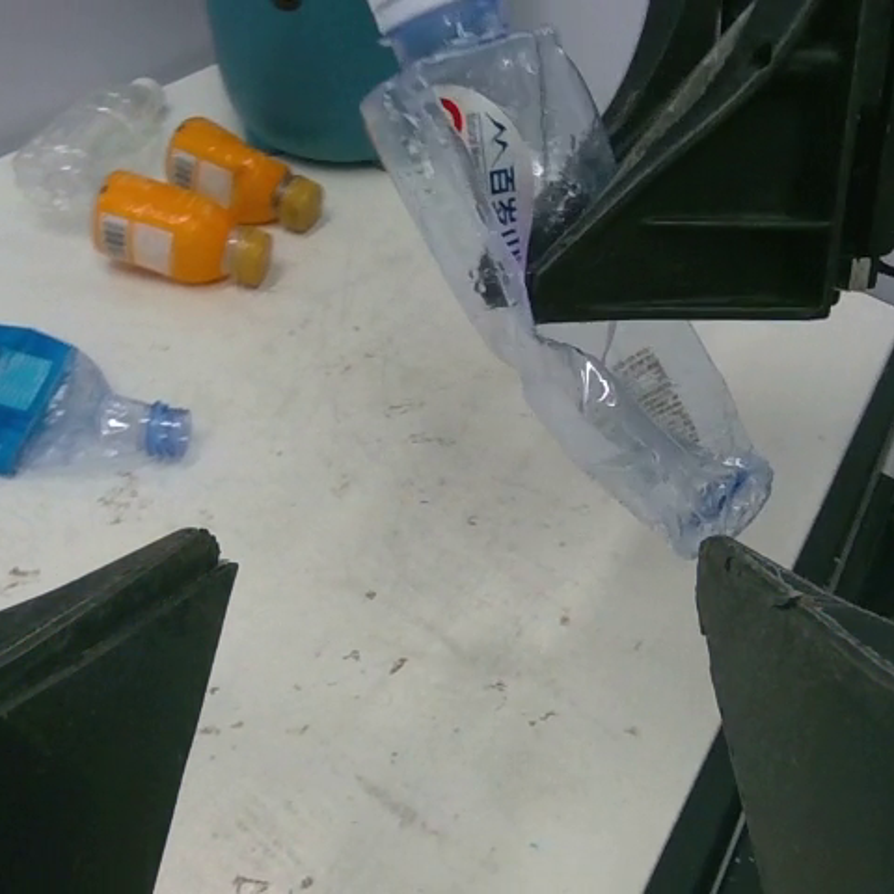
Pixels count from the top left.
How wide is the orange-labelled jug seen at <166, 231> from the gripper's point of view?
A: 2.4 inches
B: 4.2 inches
A
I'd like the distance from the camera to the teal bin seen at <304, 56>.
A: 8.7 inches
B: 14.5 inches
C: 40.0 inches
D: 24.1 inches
D
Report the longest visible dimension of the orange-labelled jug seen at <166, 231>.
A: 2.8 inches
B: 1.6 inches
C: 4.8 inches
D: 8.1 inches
C
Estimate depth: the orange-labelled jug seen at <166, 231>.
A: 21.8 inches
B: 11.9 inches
A
